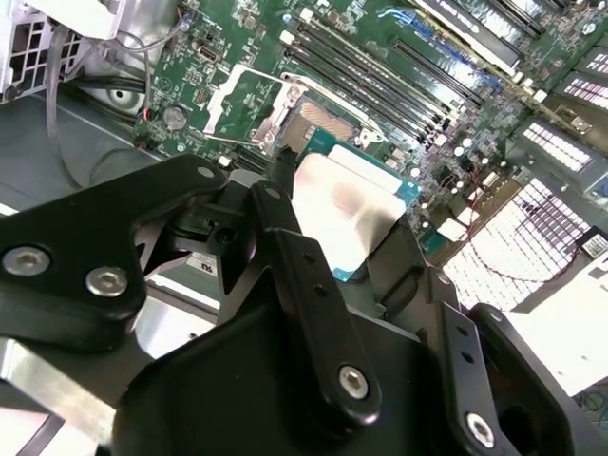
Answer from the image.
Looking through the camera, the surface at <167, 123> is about 32.5cm away.
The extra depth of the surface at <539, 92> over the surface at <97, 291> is 18.2cm.
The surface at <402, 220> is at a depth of 14.8cm.
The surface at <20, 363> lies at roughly 6.1cm from the camera.
